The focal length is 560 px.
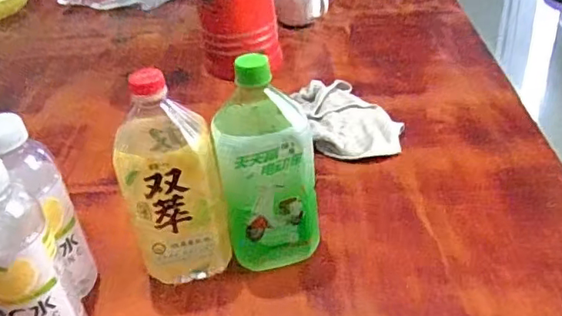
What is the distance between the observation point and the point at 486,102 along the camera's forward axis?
2.597 ft

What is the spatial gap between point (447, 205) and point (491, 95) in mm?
251

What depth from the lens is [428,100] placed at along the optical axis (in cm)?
81.9

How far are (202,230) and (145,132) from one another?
109mm

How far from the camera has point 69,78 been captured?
39.45 inches

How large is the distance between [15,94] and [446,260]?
78.6 cm

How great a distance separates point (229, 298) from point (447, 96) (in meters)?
0.462

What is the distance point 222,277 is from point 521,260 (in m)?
0.299

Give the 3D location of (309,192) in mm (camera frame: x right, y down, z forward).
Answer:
(28, 33, 540)

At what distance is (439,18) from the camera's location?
1.054 m

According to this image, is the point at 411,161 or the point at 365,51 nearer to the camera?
the point at 411,161

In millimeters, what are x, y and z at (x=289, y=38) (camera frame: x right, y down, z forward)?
(17, -224, 1054)

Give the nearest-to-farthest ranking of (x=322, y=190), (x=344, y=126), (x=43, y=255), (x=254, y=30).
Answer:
(x=43, y=255), (x=322, y=190), (x=344, y=126), (x=254, y=30)

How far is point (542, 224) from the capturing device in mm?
588

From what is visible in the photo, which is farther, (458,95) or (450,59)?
(450,59)

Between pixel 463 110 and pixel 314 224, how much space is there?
33.9 cm

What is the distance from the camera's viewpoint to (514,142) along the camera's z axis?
2.309 feet

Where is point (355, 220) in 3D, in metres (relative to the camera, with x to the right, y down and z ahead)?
(0.083, 0.070, 0.624)

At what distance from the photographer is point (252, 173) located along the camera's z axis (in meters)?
0.499

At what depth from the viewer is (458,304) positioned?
20.31 inches

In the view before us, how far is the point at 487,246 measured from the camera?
0.574 metres

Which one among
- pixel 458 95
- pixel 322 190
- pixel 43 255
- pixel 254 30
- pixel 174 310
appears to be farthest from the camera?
pixel 254 30

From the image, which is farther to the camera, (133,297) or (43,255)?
(133,297)
